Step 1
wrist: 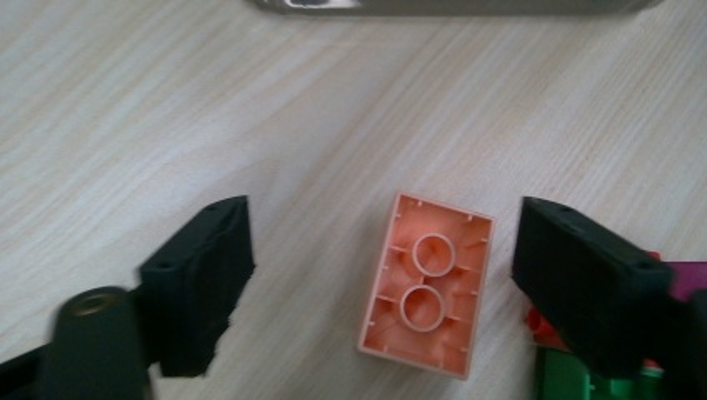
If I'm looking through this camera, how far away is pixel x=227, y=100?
Approx. 14.0cm
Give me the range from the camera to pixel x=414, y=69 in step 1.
Approx. 15.0cm
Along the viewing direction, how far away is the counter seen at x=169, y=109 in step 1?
Approx. 13.8cm
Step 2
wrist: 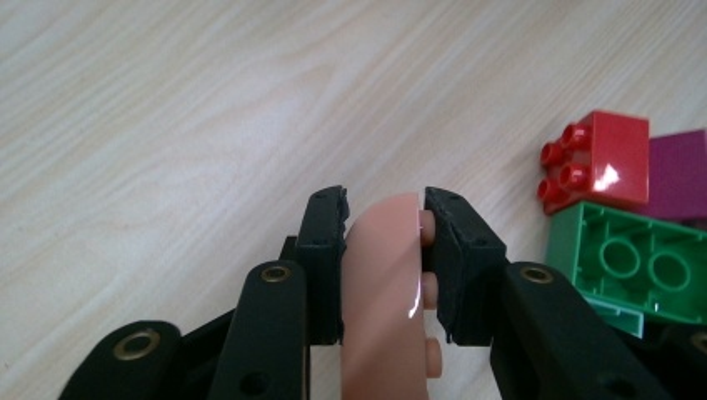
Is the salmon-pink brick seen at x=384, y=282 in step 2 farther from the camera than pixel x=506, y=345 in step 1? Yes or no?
No
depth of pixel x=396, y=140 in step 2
Approx. 15.9cm
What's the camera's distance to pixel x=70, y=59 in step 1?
Approx. 14.0cm
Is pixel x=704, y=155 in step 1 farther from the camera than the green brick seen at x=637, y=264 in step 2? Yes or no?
Yes
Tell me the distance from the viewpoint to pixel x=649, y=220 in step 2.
Approx. 12.2cm
